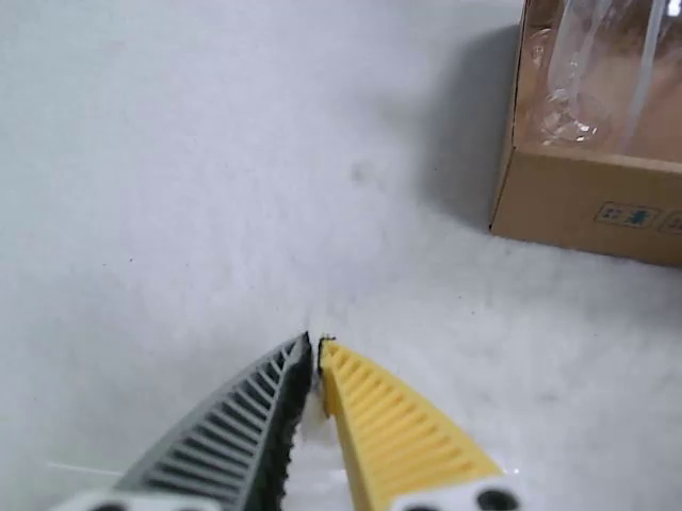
1. Of the two, pixel (307, 148) and pixel (179, 414), which one is farther back?
pixel (307, 148)
2. Of the two, pixel (664, 457) and pixel (283, 50), which one is farther back?
pixel (283, 50)
3. Of the two, pixel (478, 459) and pixel (7, 18), which one is farther back?
pixel (7, 18)
4. what's the real distance pixel (179, 414) to pixel (307, 148)
13.5 cm
5. How far is pixel (102, 231) from me, looking through this camera?
23.0 cm
